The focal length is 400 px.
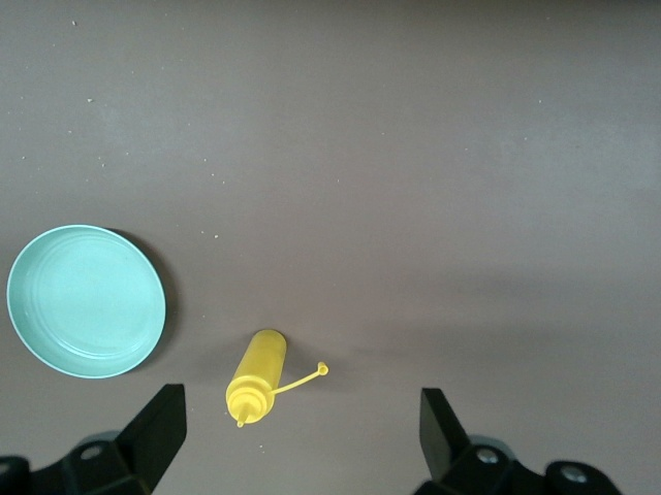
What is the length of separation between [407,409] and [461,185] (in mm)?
305

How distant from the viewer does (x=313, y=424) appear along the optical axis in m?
0.543

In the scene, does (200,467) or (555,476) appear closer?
(555,476)

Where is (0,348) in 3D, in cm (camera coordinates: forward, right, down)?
(53.5, -44.9, 13.3)

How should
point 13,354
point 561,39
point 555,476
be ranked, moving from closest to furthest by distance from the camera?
point 555,476, point 561,39, point 13,354

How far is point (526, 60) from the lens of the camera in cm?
47.2

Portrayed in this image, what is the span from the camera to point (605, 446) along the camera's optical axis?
0.542 m

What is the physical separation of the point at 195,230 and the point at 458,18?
0.408 meters

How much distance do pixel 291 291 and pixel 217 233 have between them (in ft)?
0.393

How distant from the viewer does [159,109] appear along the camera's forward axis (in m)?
0.485

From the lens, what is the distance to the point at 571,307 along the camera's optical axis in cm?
51.5

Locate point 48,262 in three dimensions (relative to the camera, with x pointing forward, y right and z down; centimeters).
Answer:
(50.7, -36.5, 1.7)

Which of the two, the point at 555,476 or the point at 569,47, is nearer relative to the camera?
the point at 555,476

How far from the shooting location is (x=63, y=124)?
1.606 ft

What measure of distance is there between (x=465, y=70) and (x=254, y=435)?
54.6cm

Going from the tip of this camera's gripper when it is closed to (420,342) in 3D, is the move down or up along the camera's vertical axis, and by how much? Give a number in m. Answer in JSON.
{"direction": "down", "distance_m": 0.063}

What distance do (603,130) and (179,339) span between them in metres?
0.598

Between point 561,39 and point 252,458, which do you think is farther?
point 252,458

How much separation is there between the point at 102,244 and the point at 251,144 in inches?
8.98

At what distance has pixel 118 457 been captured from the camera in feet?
0.349

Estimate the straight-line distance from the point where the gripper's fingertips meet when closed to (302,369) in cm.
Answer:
38.2

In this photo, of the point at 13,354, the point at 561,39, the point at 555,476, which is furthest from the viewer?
the point at 13,354

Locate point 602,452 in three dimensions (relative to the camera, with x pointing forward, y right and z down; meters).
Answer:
(0.544, 0.370, 0.279)

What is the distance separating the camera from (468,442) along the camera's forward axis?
0.376 ft

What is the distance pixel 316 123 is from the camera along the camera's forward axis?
48.5cm

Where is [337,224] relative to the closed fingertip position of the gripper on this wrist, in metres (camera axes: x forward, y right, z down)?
(0.338, 0.016, -0.091)

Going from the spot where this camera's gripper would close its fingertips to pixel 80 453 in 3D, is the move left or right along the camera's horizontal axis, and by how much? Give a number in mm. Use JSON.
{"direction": "left", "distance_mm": 55}
